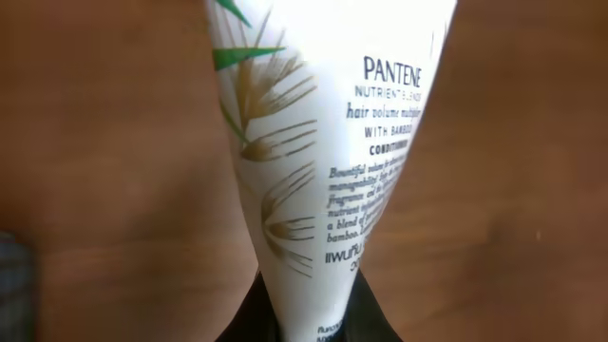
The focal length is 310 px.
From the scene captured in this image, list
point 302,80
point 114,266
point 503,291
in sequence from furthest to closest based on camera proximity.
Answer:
point 503,291
point 114,266
point 302,80

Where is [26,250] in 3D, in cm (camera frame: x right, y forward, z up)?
(-35.8, 39.1, -10.0)

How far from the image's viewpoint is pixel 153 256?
0.43 m

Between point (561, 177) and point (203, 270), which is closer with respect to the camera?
point (203, 270)

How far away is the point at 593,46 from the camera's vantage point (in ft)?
2.43

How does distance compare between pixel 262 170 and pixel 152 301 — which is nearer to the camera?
pixel 262 170

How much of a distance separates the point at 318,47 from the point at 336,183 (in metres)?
0.03

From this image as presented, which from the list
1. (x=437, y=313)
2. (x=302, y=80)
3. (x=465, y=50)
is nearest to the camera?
(x=302, y=80)

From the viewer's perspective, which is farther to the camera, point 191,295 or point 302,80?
point 191,295

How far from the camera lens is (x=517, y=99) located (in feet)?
2.13

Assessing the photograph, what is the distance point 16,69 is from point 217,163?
11.81 inches

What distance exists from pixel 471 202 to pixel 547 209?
0.18 m

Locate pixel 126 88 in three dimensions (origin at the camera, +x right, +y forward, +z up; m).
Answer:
(-0.267, 0.457, 0.125)

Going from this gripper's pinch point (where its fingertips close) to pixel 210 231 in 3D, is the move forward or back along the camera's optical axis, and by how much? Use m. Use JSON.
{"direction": "forward", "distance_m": 0.356}

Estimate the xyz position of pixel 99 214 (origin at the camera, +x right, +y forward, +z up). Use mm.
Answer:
(-282, 419, -57)

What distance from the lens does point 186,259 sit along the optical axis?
436mm

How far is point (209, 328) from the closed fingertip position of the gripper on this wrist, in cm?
40.3

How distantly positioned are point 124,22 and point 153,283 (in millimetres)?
395

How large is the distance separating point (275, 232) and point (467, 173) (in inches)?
23.73

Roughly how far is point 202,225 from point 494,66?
25.94 inches

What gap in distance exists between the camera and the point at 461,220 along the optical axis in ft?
1.84

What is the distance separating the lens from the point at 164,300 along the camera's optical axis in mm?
420

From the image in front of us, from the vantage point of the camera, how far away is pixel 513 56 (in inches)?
26.25

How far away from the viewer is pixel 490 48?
0.65 m

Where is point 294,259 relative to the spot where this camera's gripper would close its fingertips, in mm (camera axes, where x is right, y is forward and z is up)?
(-2, -26, 14)

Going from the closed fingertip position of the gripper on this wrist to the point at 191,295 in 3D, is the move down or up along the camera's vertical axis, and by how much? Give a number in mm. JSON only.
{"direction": "down", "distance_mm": 139}

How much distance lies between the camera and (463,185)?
1.885 ft
